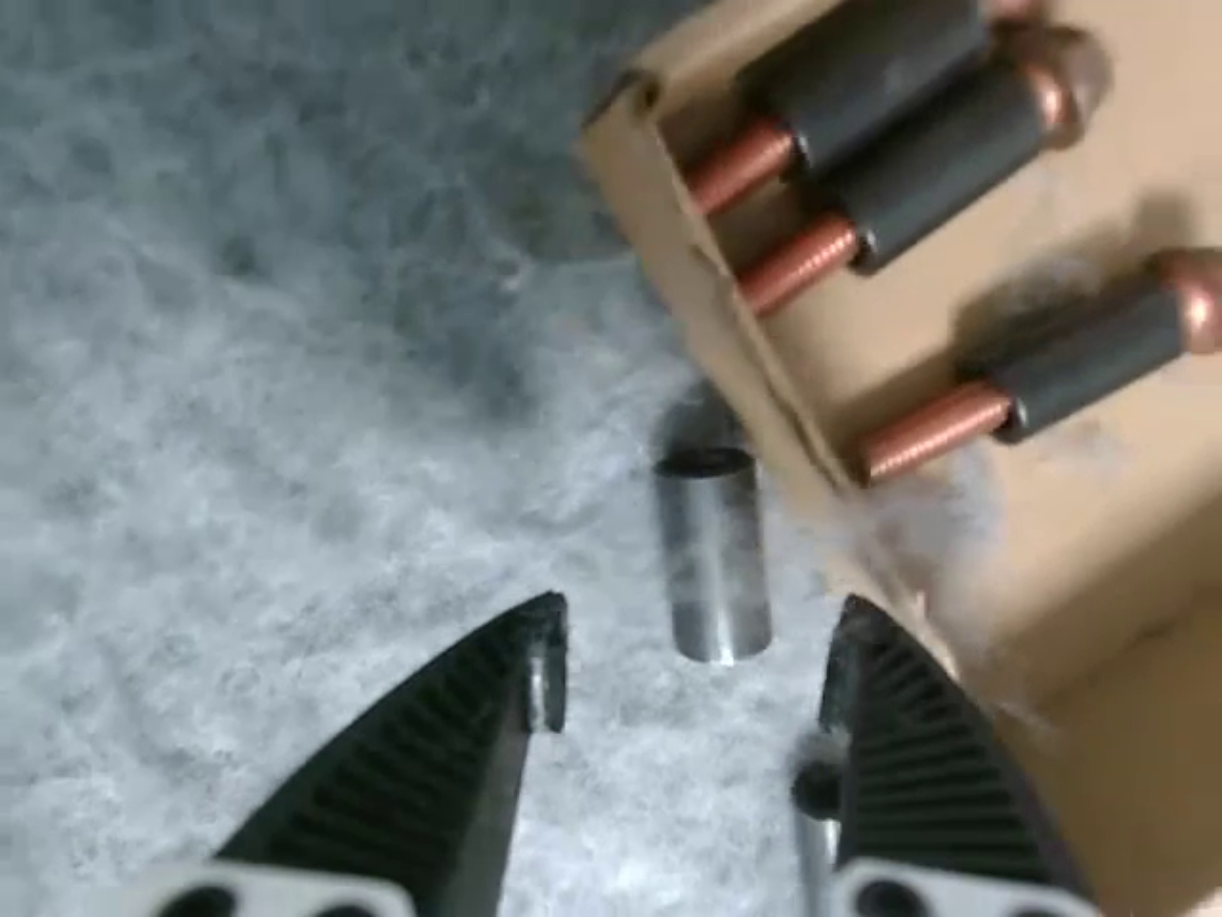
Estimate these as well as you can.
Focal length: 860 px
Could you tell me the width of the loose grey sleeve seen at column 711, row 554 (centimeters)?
Around 2cm.

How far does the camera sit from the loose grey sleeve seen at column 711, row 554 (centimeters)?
Around 15cm.

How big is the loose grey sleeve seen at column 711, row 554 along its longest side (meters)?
Around 0.04m.

